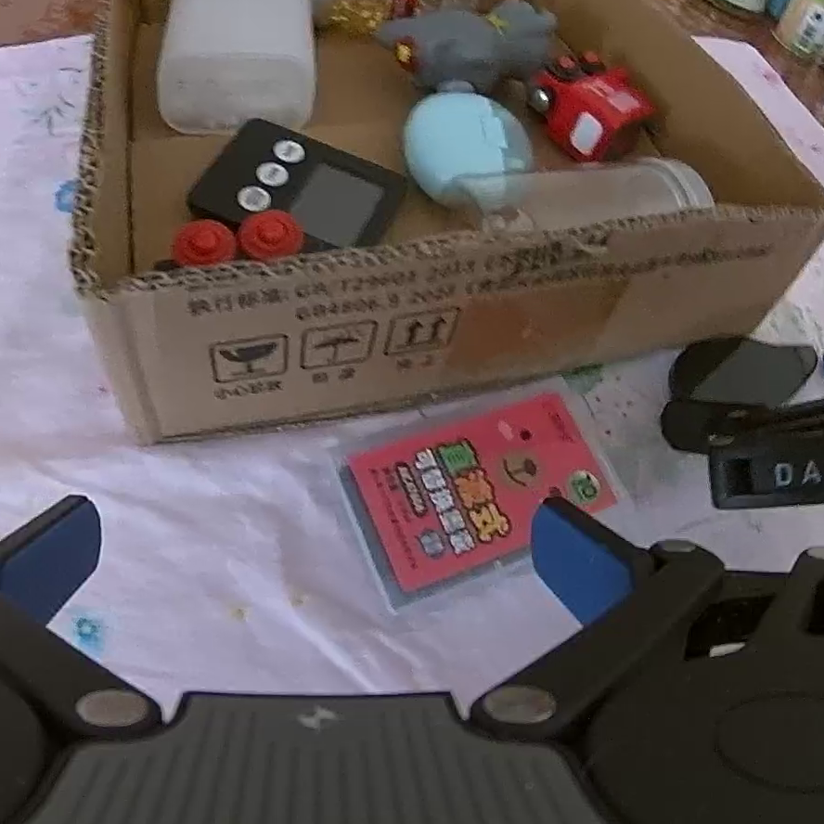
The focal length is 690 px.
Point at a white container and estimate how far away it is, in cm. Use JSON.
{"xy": [238, 32], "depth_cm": 25.1}
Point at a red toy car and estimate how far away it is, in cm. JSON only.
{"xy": [589, 104], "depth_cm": 25.7}
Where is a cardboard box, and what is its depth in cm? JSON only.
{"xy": [440, 309], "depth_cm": 18.2}
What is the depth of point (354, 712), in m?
0.059
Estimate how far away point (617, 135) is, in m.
0.258
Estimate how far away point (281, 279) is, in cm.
15.7
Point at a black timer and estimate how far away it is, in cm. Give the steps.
Location: (341, 196)
Endpoints: (213, 162), (387, 225)
Apparent size = sqrt((387 - 213)^2 + (225 - 162)^2) = 185 px
Actual size ≈ 6.8 cm
Depth = focal length * actual size / apparent size = 690 * 6.8 / 185 = 25.4 cm
